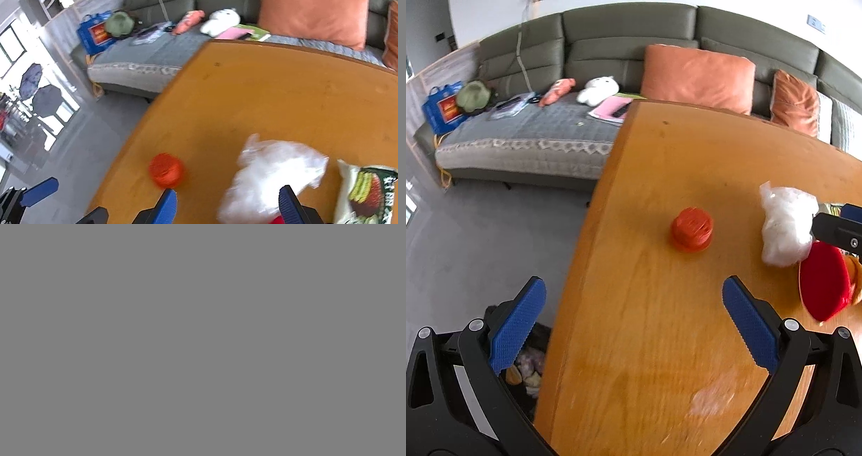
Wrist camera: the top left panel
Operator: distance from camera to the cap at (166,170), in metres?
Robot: About 0.206 metres
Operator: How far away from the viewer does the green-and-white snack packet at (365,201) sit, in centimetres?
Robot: About 14.7 centimetres
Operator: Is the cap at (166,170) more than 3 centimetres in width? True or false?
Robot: True
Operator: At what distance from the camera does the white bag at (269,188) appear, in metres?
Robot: About 0.159 metres
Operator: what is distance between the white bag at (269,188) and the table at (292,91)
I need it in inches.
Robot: About 6.8 inches
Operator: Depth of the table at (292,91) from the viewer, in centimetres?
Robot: About 27.7 centimetres
